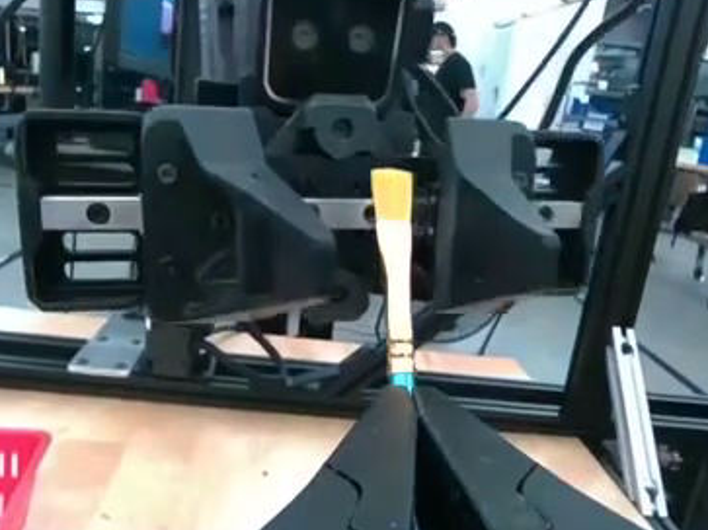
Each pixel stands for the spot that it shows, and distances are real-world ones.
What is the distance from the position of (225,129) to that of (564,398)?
470 millimetres

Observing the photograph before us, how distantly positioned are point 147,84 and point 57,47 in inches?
6.84

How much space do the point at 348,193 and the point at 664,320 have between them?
13.603ft

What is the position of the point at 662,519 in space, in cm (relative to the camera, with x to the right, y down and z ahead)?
(22.1, 18.3, 44.5)

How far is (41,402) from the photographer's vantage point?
1.602ft

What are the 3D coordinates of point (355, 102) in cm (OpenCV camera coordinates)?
(0.0, -5.3, 20.9)

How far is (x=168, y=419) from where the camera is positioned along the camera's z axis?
48.9 centimetres

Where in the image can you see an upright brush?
(394,273)

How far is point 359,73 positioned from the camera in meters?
0.213

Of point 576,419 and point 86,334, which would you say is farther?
point 86,334

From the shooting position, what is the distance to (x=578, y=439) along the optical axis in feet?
1.800

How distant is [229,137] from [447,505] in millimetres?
121

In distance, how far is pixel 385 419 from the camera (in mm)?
89

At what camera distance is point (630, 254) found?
1.690ft

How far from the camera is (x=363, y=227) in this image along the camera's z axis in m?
0.202

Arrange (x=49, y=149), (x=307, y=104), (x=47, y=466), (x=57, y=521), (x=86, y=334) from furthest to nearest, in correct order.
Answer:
(x=86, y=334) > (x=47, y=466) > (x=57, y=521) > (x=307, y=104) > (x=49, y=149)

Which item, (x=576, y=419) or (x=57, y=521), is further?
(x=576, y=419)

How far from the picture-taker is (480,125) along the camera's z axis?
0.630ft
